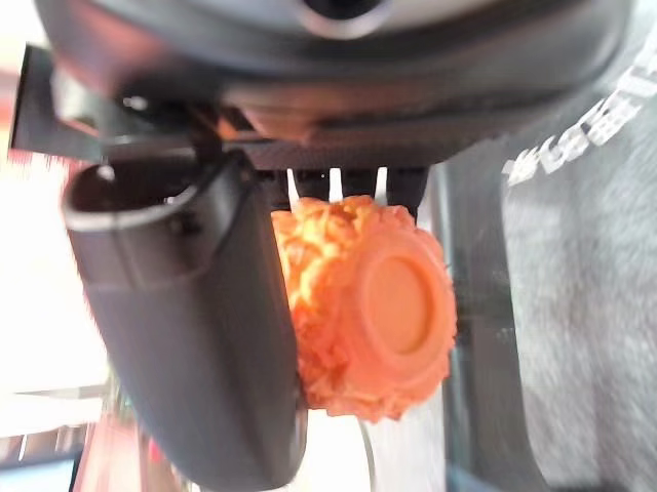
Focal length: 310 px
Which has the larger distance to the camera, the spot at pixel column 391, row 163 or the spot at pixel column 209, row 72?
the spot at pixel column 391, row 163
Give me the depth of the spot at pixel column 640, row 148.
14.2 centimetres
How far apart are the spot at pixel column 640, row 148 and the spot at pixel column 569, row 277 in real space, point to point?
7.0 centimetres
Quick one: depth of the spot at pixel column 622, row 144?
14.8 centimetres
